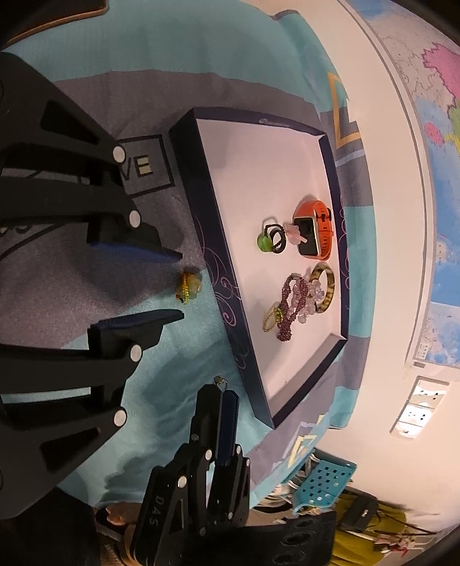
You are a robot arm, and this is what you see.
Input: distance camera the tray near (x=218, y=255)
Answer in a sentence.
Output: The estimated depth of the tray near (x=218, y=255) from the camera is 13.5cm.
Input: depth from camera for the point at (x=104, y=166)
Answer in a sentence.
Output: Relative to the camera, the point at (x=104, y=166) sits at a depth of 6.0cm.
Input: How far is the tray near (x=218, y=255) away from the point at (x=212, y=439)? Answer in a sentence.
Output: Measured in 3D, the distance from the tray near (x=218, y=255) to the point at (x=212, y=439) is 12.0cm.
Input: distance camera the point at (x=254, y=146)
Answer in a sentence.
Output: Seen from the camera, the point at (x=254, y=146) lies at a depth of 16.4cm.
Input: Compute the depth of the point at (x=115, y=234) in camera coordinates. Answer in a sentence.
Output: Seen from the camera, the point at (x=115, y=234) lies at a depth of 7.0cm.
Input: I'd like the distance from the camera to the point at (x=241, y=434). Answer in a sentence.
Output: The distance from the camera to the point at (x=241, y=434) comes out to 21.5cm.
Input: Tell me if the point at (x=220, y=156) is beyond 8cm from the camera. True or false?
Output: True
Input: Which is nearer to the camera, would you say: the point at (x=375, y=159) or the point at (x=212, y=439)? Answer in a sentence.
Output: When the point at (x=375, y=159) and the point at (x=212, y=439) are compared by distance to the camera, the closer is the point at (x=212, y=439).
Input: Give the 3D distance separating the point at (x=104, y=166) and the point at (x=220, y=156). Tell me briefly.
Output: Straight-line distance, the point at (x=104, y=166) to the point at (x=220, y=156): 10.8cm.
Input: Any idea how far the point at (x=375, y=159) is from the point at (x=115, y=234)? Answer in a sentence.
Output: The point at (x=375, y=159) and the point at (x=115, y=234) are 36.9cm apart.
